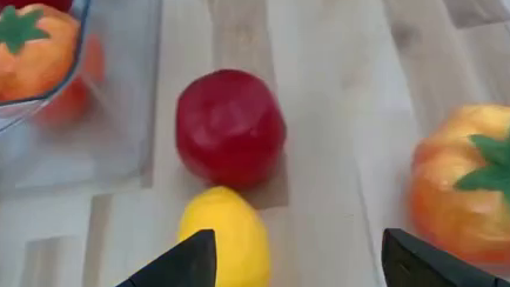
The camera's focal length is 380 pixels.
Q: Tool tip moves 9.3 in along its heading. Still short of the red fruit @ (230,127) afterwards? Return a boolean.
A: False
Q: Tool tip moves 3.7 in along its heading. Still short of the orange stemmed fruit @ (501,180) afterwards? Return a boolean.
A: False
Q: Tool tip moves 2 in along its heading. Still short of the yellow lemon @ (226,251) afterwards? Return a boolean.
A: True
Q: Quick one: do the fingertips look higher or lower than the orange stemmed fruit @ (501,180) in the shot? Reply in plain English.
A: The fingertips are lower in the shot.
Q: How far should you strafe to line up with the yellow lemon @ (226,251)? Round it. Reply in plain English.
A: Measured sideways from the fingers, the position of the yellow lemon @ (226,251) is 3 cm to the left.
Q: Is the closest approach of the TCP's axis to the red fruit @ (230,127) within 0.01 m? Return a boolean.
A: False
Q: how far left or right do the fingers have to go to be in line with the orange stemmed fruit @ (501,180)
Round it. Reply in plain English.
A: The left-right offset of the orange stemmed fruit @ (501,180) with respect to the end effector is 9 cm to the right.
